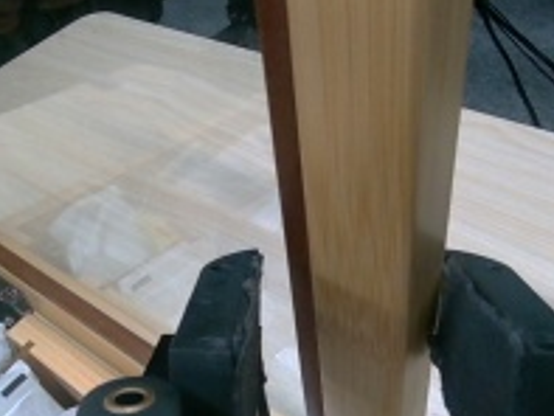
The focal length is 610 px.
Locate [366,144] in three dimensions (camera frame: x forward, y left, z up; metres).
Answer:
(0.076, -0.011, 0.008)

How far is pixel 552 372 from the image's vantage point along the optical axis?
0.225 feet

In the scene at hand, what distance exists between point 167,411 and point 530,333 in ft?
0.143

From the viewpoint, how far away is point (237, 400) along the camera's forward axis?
0.071m

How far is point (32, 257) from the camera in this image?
23.4 centimetres

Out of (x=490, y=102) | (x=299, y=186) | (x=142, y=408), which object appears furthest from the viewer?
(x=490, y=102)

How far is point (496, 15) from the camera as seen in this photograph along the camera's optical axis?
1.655 meters

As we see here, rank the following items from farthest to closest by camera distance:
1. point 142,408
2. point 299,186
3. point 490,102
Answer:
point 490,102 → point 299,186 → point 142,408

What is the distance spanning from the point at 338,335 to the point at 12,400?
0.168 metres

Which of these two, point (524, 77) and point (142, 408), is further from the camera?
point (524, 77)

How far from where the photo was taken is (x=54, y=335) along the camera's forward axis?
0.749 feet

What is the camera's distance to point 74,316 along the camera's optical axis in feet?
0.701

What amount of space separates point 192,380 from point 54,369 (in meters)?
0.166

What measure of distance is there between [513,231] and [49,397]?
0.241m

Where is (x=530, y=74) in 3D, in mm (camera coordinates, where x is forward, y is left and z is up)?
(1467, -605, 318)

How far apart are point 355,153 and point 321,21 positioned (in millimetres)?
16

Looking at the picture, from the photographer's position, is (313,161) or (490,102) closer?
(313,161)

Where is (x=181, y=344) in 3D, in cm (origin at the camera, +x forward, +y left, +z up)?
(7.3, 1.1, -1.6)

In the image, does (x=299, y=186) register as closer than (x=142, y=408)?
No

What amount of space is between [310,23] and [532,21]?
1754mm

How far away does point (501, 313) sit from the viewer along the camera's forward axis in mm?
77

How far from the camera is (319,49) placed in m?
0.073

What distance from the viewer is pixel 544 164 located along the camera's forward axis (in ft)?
1.169
